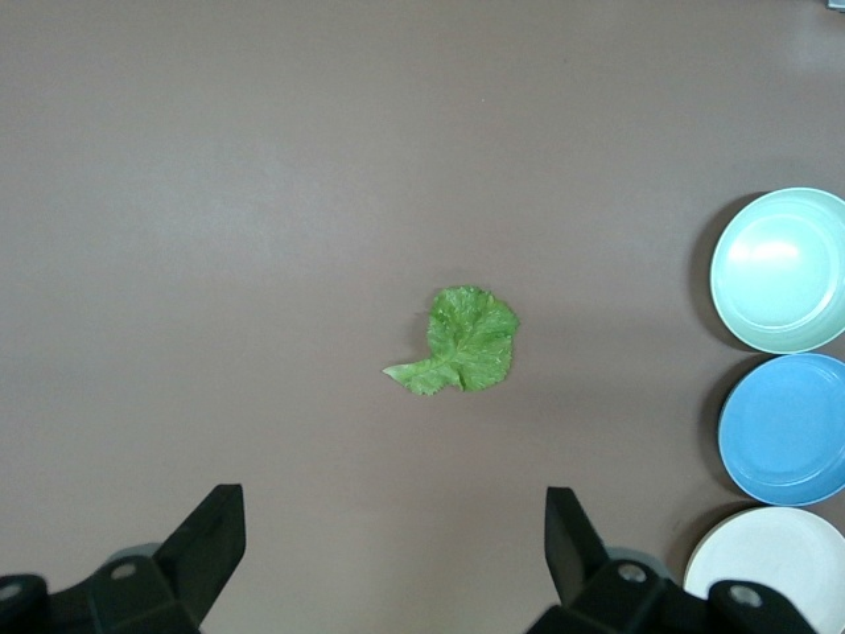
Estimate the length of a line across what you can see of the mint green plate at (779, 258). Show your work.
True size ≈ 19.7 cm
Opposite edges: (777, 190), (777, 353)
Apparent size = 353 − 190 = 163 px
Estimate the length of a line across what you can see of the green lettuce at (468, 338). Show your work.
True size ≈ 14.4 cm
Opposite edges: (429, 394), (497, 299)
Apparent size = √((497 − 429)² + (394 − 299)²) = 117 px
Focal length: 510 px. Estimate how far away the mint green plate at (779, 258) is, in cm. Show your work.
Distance = focal length × true size / apparent size = 510 × 19.7 / 163 = 61.6 cm
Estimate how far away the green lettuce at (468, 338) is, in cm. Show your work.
Distance = focal length × true size / apparent size = 510 × 14.4 / 117 = 62.8 cm
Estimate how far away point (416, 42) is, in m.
0.591
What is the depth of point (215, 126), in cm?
59.6
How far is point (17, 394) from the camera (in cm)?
62.7
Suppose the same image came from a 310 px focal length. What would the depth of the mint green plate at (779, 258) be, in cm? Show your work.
Distance = focal length × true size / apparent size = 310 × 19.7 / 163 = 37.5 cm
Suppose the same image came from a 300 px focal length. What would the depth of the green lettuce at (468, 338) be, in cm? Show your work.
Distance = focal length × true size / apparent size = 300 × 14.4 / 117 = 36.9 cm
